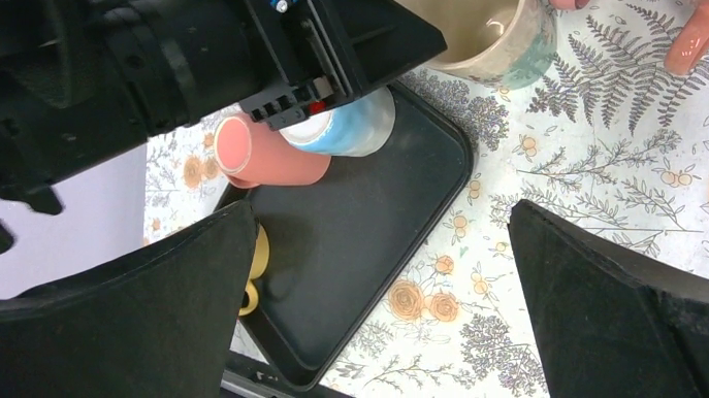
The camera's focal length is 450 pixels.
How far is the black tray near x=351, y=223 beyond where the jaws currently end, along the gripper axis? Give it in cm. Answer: 16.8
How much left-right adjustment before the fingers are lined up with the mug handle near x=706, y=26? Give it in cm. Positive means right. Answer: 18.4
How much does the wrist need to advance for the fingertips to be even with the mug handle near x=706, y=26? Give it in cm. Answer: 13.6
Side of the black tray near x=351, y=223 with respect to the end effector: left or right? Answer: left
